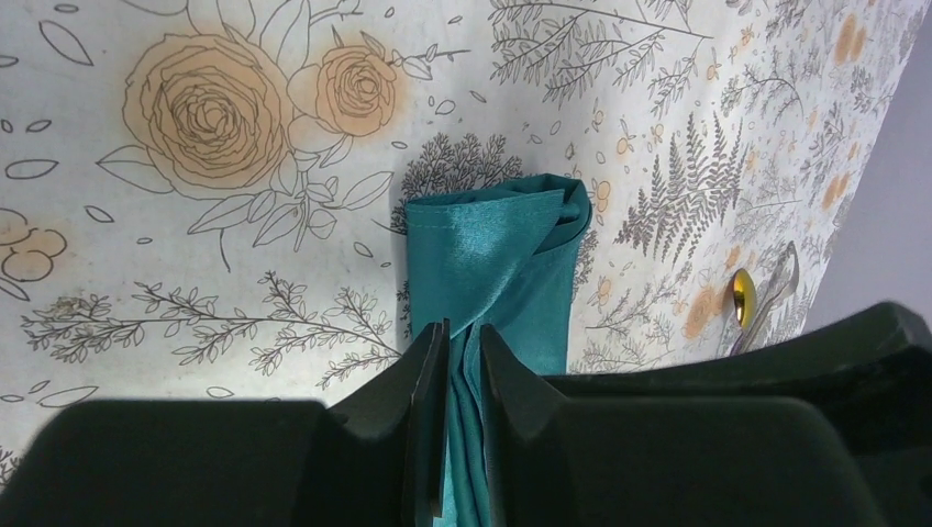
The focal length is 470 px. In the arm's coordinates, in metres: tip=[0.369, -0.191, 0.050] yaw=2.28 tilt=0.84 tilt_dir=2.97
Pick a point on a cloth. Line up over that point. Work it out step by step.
Cloth: at (494, 236)
Spot straight below the gripper: (403, 294)
Gap right in the image ~ 0.029 m
Gap up in the image ~ 0.021 m
Image right, in the arm's axes = (cos(yaw), sin(yaw)) = (cos(2.28), sin(2.28)) = (-0.651, 0.759)
Image up, in the arm's axes = (-sin(yaw), cos(yaw)) = (-0.759, -0.651)
Move = gap right * image right + gap up * image up = 0.029 * (-0.651, 0.759) + 0.021 * (-0.759, -0.651) = (-0.035, 0.008) m
New position = tip + move = (0.369, -0.191) + (-0.035, 0.008) = (0.334, -0.183) m
Length of the move = sqrt((-0.035)**2 + 0.008**2) = 0.036 m
Lined up before the move (within 0.02 m)? 0.036 >= 0.02, so no
